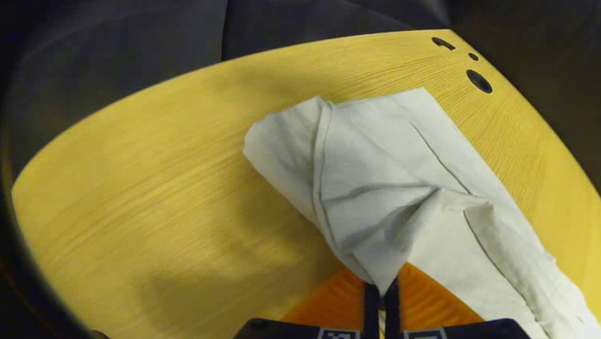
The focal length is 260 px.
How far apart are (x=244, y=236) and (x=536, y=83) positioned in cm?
58.5

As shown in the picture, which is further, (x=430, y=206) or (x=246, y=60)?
(x=246, y=60)

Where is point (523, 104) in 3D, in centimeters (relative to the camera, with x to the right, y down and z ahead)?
(40.9, -13.7, 32.4)

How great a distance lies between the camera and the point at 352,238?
0.407ft

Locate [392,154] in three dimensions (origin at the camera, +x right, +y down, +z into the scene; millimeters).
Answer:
(65, -12, 171)

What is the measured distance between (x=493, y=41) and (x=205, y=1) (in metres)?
0.604

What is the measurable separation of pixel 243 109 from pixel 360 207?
0.110 meters

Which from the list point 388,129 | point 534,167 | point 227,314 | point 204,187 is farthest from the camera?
point 534,167

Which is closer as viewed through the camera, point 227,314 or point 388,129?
point 227,314

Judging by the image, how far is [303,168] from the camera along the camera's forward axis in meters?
0.140

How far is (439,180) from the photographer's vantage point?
0.550ft

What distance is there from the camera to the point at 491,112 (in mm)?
269

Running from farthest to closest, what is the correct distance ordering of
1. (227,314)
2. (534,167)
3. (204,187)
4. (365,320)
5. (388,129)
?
(534,167), (388,129), (204,187), (227,314), (365,320)

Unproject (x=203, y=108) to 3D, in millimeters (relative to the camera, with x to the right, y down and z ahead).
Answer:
(-72, -45, 167)

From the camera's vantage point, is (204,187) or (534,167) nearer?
(204,187)

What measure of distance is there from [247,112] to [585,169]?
0.675 m

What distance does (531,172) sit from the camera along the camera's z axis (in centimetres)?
22.8

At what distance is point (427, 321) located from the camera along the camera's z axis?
0.067 m

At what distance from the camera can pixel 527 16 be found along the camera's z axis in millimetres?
240

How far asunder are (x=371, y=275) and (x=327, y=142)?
0.089 meters

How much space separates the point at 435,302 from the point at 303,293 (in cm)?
6.6

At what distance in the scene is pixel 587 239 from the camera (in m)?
0.192

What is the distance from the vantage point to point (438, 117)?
0.704 feet
